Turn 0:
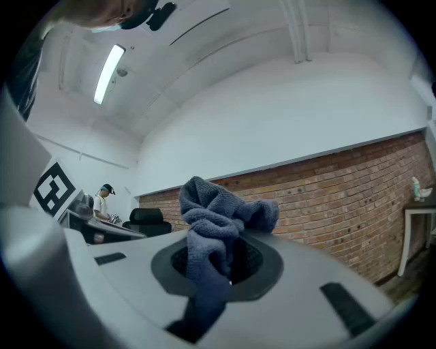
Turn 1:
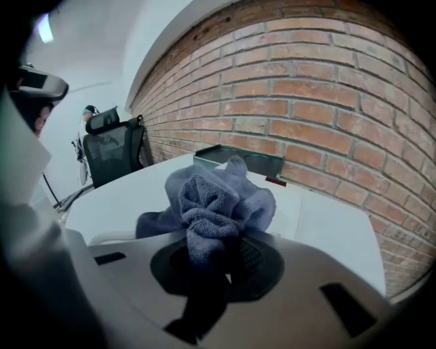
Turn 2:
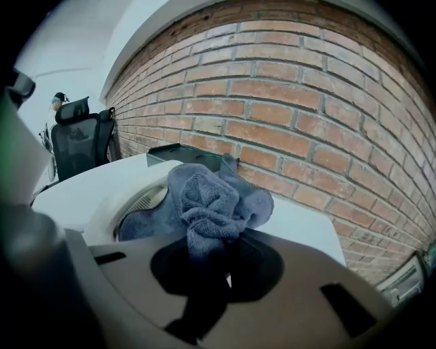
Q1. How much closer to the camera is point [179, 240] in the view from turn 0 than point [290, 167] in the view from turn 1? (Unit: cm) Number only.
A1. 20.6

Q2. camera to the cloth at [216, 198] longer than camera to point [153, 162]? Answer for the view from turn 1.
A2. Nope

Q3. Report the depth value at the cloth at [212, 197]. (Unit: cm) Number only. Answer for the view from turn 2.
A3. 8.5

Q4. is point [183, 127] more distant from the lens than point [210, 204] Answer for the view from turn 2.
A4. Yep

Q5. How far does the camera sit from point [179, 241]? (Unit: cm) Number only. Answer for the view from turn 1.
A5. 6.5

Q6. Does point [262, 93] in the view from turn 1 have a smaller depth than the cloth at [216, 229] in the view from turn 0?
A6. Nope

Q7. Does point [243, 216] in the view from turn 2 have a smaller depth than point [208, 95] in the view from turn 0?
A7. Yep

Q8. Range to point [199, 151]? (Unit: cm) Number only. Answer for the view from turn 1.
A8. 31.7

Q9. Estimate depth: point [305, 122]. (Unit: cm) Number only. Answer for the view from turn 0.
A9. 66.6

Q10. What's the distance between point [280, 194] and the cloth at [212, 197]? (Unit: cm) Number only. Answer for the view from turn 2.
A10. 26.4

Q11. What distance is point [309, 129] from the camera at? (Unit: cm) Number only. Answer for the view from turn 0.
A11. 64.2

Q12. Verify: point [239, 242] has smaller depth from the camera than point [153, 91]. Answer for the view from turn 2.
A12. Yep

